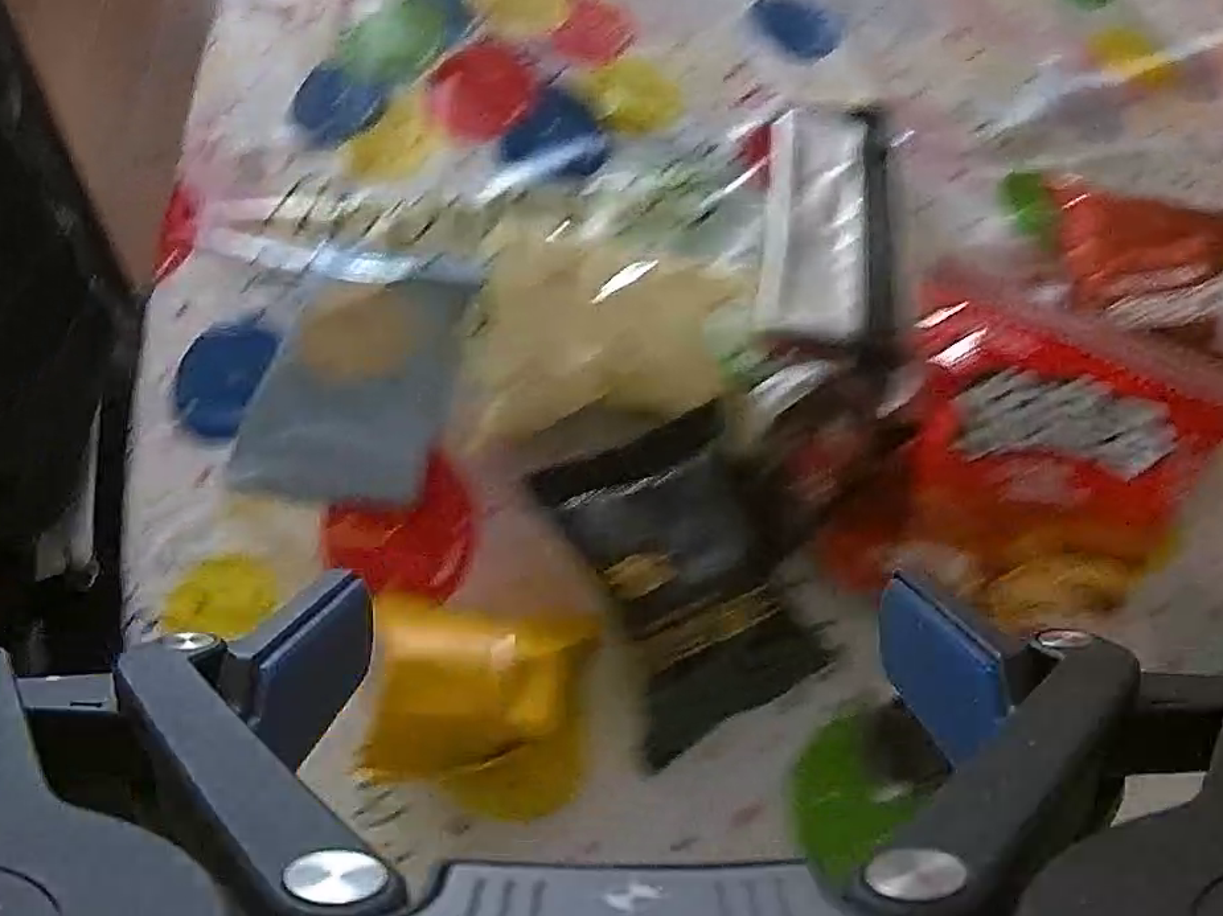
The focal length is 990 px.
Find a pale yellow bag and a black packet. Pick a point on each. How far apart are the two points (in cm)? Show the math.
Pale yellow bag: at (599, 329), depth: about 26.2 cm
Black packet: at (692, 566), depth: about 23.2 cm
Difference across the image: about 6.1 cm
Depth difference = 26.2 - 23.2 = 3.0 cm
Distance = sqrt(difference across the image^2 + depth difference^2) = sqrt(6.1^2 + 3.0^2) = 6.8 cm
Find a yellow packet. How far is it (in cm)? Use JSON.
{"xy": [480, 698], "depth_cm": 21.5}
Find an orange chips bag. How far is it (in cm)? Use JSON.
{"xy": [1050, 432], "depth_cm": 24.8}
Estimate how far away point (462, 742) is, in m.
0.211
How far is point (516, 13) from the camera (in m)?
0.393
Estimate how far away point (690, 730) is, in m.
0.228
